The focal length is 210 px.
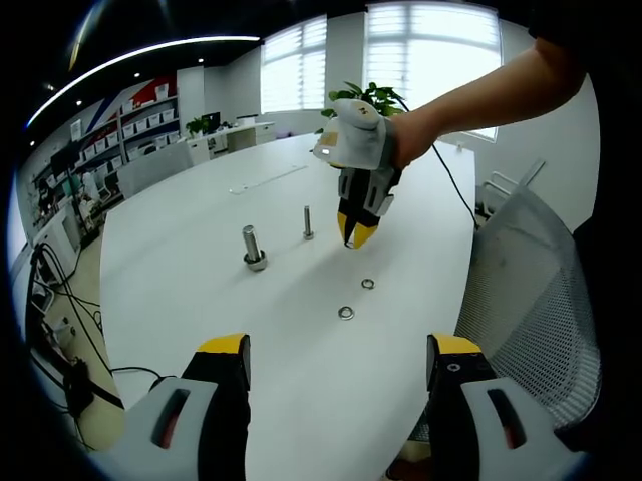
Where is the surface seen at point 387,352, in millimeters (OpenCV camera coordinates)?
(60, 115, 202)

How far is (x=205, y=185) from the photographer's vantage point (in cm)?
60.8

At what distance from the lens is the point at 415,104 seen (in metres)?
2.19

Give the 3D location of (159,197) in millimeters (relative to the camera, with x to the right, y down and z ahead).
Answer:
(-613, -168, 560)

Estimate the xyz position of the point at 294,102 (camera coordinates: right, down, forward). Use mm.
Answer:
(-689, -2627, 3237)

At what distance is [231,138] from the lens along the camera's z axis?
2655 millimetres

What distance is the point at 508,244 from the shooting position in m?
0.30

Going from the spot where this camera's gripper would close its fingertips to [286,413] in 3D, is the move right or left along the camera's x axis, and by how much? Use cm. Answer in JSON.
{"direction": "left", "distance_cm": 4.5}

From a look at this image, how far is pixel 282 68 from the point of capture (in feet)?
9.57

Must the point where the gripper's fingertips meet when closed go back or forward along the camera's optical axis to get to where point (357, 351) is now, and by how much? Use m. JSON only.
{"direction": "forward", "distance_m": 0.089}

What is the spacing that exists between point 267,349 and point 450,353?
0.19 m

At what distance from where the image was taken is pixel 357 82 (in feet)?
8.15

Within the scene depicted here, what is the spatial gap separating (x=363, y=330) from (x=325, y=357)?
0.05 meters

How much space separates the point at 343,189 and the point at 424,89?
2833mm

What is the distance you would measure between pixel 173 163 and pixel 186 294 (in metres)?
0.89

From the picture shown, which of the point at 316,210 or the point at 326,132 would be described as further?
the point at 316,210

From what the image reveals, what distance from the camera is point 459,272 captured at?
30.1cm

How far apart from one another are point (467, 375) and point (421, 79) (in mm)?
3093

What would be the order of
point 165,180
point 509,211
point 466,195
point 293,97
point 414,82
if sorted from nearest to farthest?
point 509,211 → point 466,195 → point 165,180 → point 414,82 → point 293,97

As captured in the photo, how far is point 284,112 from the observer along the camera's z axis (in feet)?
11.18

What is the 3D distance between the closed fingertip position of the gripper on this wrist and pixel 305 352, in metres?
0.11

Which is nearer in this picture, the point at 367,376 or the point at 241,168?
the point at 367,376

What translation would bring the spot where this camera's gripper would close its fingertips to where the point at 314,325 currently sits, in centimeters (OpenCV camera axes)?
(-2.3, 3.3, 11.5)

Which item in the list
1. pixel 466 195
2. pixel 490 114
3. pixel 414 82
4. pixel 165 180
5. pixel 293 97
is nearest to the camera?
pixel 490 114

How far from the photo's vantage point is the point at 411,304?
255 mm

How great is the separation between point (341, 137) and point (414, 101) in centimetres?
287.1

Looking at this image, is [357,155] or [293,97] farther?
[293,97]
